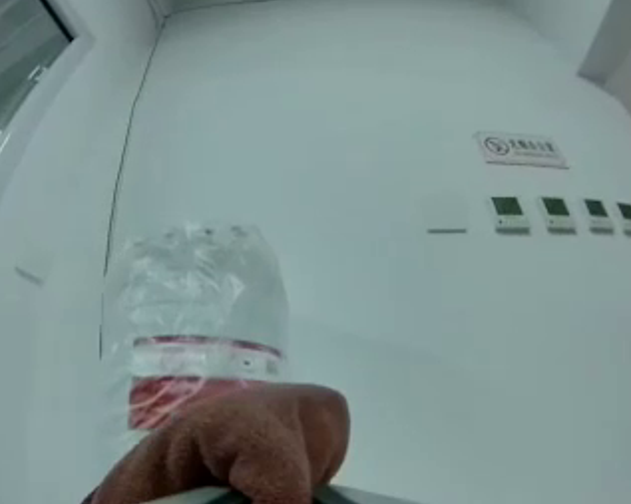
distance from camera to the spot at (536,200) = 65.4 centimeters.
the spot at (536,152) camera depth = 73.5 centimeters.
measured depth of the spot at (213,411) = 8.9 centimeters.
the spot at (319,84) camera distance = 91.9 centimeters.
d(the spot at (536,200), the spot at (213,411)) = 81.3 centimeters.
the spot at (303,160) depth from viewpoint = 74.8 centimeters.
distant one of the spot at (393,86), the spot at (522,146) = The spot at (393,86).
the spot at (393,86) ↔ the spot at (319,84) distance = 21.5 centimeters.
